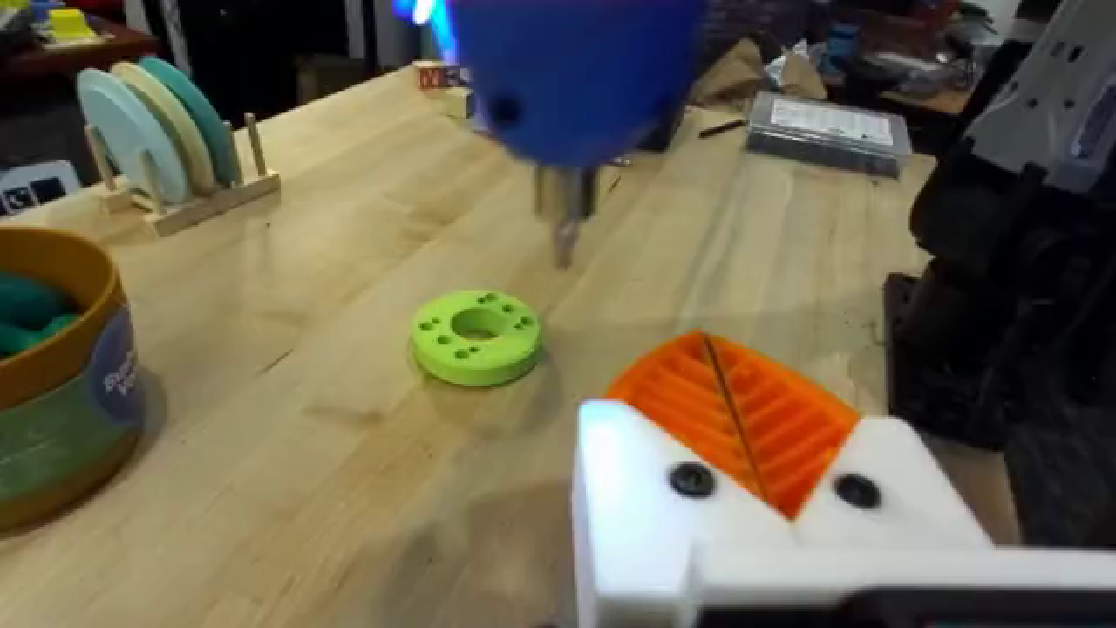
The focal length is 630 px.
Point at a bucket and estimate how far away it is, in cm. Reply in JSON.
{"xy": [51, 402], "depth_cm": 27.9}
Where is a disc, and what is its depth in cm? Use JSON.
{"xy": [475, 335], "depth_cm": 44.8}
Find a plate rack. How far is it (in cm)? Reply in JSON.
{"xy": [171, 220], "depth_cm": 53.1}
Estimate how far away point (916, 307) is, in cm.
45.4
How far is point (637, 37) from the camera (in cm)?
8.9
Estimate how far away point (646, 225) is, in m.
0.620
